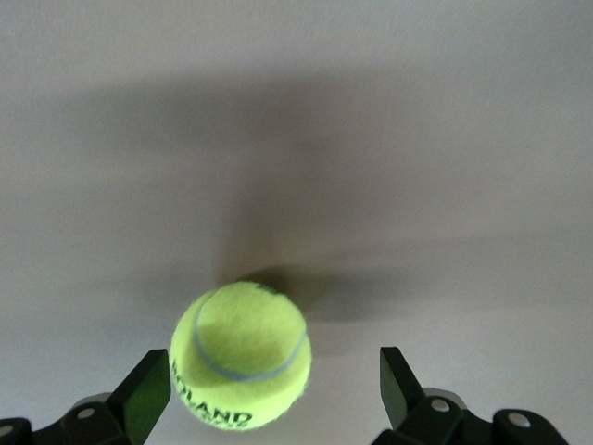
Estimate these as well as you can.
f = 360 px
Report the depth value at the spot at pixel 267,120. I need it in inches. 5.9 inches
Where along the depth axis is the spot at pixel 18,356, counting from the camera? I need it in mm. 233 millimetres
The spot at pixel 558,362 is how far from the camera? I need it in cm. 20.0 centimetres
